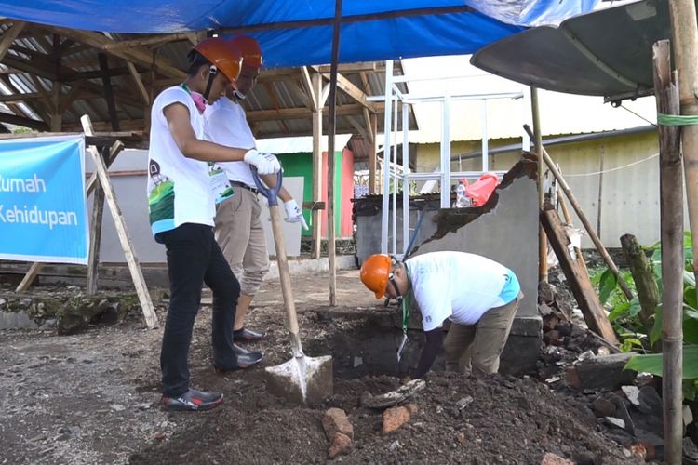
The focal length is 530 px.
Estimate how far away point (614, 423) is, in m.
2.53
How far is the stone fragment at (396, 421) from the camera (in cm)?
218.8
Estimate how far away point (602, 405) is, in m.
2.64
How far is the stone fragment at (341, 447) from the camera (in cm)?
206.1
